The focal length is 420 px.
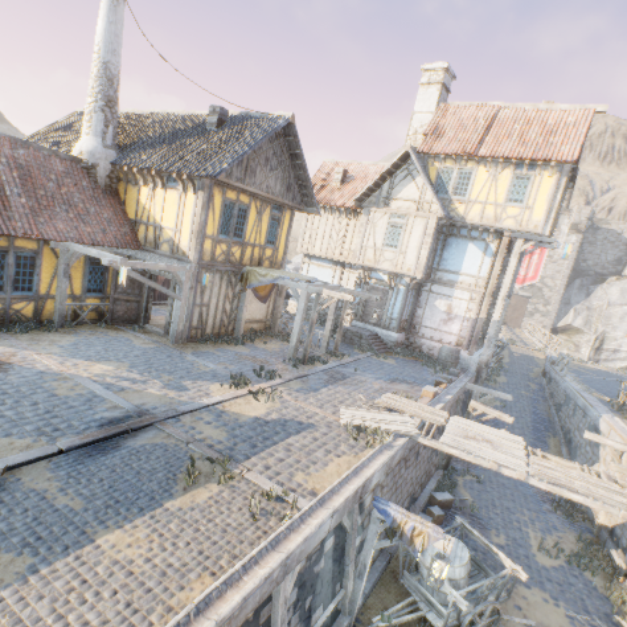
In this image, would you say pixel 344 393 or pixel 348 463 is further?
pixel 344 393

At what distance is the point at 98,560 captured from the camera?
5.06 meters

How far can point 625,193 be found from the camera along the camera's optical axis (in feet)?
275

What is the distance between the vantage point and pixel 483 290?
69.4 ft

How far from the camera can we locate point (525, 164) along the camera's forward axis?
1950 cm

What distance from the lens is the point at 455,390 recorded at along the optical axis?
666 inches

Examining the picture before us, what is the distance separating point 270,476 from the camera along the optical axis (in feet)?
25.8

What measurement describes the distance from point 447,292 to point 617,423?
8.84 meters

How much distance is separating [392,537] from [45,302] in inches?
498

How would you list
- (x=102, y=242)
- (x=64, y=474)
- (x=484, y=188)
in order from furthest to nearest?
(x=484, y=188)
(x=102, y=242)
(x=64, y=474)

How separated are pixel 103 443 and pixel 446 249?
18.7 meters

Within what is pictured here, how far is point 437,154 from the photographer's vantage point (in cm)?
2112

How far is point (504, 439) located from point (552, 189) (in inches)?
491

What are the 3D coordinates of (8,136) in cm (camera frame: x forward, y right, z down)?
(1332, -982, -565)

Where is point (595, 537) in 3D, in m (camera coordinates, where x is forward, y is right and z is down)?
(14.88, 9.72, 7.79)

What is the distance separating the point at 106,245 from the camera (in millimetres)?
14532

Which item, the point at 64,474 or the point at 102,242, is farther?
the point at 102,242

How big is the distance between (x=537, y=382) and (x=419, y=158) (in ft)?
56.7

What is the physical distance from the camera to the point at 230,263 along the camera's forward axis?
54.2 ft

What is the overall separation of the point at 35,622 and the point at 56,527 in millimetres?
1479

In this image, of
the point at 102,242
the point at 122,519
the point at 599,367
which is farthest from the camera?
the point at 599,367

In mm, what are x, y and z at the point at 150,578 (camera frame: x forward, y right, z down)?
(4984, -2038, 3303)

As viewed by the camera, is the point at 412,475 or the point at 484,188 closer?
the point at 412,475
